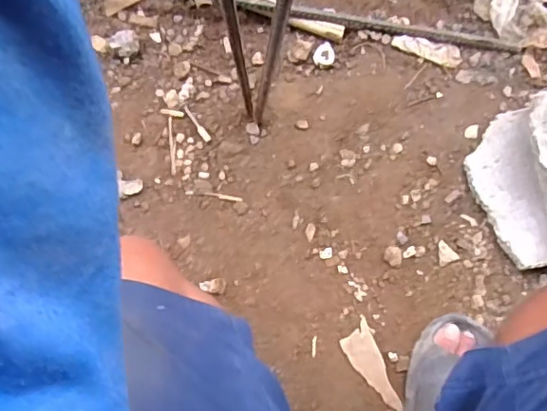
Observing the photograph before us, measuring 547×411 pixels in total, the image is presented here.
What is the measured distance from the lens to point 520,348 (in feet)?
1.142

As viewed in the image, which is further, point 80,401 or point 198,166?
point 198,166

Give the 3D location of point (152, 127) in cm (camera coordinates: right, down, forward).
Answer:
(-16.2, -10.4, 74.8)

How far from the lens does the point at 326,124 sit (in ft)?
2.436

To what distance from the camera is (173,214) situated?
2.399ft

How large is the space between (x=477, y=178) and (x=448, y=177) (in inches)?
1.34

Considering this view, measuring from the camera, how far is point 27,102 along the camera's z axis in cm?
11.1

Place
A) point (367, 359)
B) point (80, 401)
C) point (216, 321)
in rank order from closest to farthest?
point (80, 401) → point (216, 321) → point (367, 359)

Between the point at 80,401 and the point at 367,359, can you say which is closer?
the point at 80,401

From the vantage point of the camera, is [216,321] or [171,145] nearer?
[216,321]

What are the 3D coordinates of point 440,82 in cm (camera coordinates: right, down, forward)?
(22.2, -16.5, 76.1)

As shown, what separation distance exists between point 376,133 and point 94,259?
64.1 cm

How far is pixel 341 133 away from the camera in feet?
2.435

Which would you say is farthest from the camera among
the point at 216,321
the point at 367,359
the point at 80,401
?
the point at 367,359

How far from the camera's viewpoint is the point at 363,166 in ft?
2.417

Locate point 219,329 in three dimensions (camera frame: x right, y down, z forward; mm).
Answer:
(-44, 100, 458)

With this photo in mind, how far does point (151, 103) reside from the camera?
0.754 metres

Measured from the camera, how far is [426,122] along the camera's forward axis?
29.68 inches

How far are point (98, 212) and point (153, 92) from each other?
25.55 inches

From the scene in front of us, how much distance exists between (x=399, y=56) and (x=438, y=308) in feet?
1.096

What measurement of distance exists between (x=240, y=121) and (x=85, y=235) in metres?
0.621

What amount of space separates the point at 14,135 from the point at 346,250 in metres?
0.640

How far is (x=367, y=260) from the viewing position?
728mm
